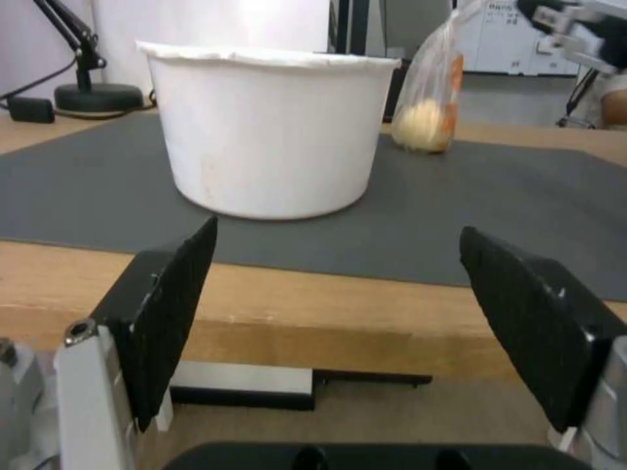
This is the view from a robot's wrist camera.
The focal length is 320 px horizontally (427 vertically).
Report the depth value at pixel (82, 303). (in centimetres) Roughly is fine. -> Looks like 17 cm.
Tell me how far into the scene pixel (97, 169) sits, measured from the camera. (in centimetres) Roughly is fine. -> The depth is 33 cm.
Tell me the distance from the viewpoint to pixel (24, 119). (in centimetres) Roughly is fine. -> Looks like 48 cm.
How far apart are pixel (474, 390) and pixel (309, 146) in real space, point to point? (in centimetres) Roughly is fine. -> Around 125 cm, point to point.
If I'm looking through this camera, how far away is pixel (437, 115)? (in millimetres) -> That's 435 mm.
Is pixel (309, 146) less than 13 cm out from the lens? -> No
